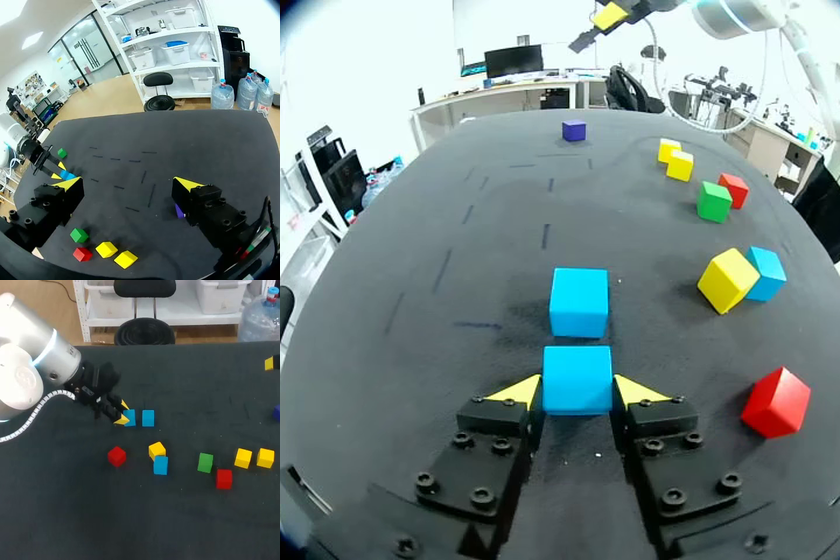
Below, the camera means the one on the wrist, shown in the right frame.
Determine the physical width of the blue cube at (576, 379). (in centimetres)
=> around 3.0 cm
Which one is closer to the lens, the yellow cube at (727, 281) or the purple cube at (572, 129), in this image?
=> the yellow cube
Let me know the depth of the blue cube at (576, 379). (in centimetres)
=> around 9.9 cm
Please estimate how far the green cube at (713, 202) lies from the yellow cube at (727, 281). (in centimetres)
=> around 11.2 cm
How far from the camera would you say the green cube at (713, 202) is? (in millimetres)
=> around 209 mm
